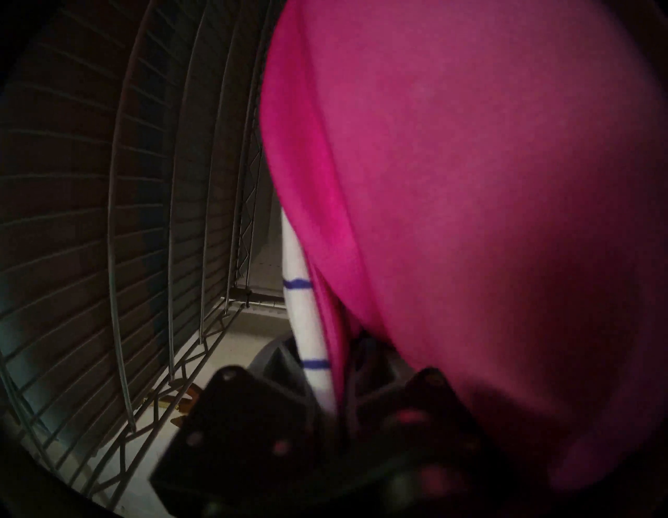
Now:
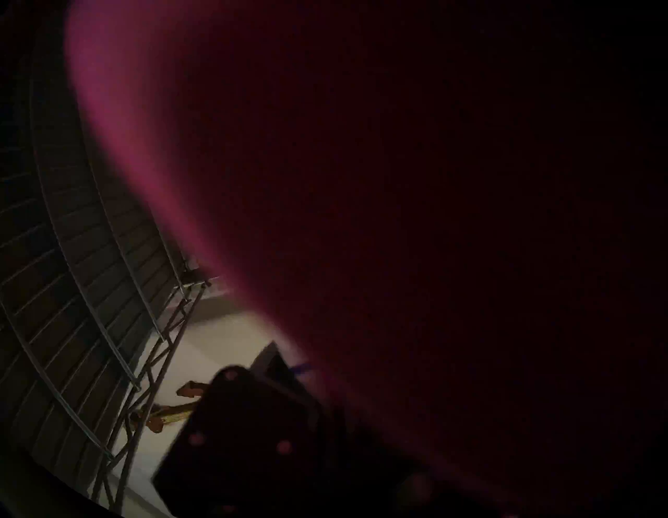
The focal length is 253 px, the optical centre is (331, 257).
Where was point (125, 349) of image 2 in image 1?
[175, 342]
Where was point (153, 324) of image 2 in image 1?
[200, 326]
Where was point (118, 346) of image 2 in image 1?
[173, 337]
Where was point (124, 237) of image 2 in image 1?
[209, 250]
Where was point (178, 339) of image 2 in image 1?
[214, 346]
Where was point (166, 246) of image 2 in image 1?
[231, 263]
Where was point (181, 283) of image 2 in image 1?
[228, 296]
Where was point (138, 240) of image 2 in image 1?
[215, 254]
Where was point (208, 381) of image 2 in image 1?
[200, 384]
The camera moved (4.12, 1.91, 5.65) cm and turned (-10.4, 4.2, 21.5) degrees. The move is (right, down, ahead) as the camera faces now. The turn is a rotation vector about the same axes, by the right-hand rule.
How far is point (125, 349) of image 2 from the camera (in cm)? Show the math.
Match in image 1: (175, 342)
Lens distortion: too large to triangulate
Estimated depth ≈ 20.5 cm
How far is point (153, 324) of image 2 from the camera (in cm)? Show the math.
Match in image 1: (200, 326)
Lens distortion: too large to triangulate
Estimated depth ≈ 26.5 cm
